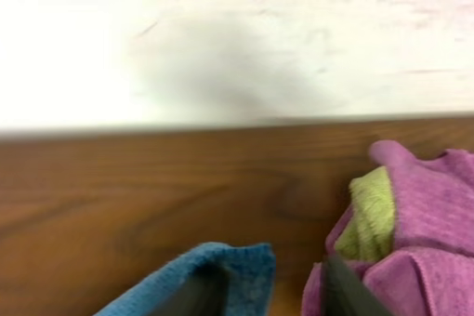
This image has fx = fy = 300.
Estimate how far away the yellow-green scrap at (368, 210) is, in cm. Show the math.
Real size ≈ 7.5 cm
Endpoints: (362, 259), (373, 170)
Size in pixels = √((373 − 362)² + (259 − 170)²) = 90 px
Distance from the camera = focal length × real size / size in pixels = 300 × 7.5 / 90 = 25.0 cm
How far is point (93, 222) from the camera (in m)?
0.255
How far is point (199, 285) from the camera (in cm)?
7.0
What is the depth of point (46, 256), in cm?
23.6
